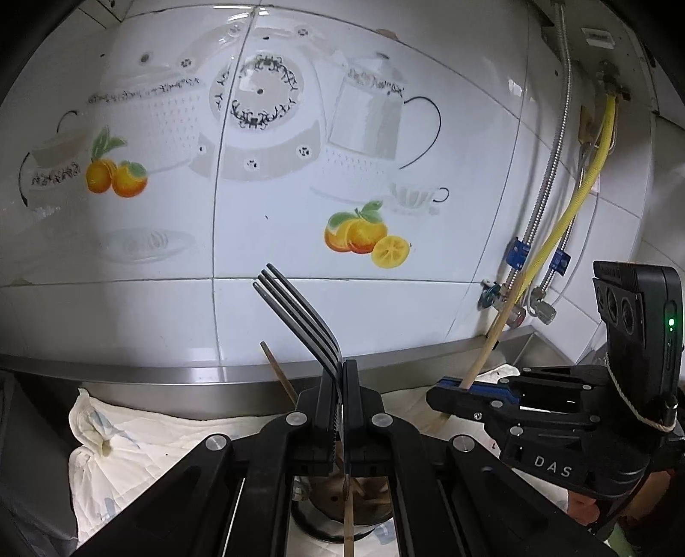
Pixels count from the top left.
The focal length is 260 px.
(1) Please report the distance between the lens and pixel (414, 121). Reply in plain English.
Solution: Pixel (414, 121) appears at a camera distance of 20.4 centimeters.
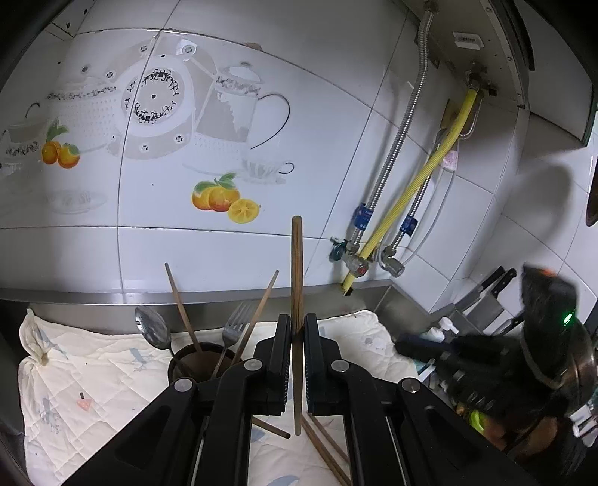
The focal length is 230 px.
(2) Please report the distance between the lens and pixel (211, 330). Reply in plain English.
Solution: Pixel (211, 330) appears at a camera distance of 36.9 centimeters.
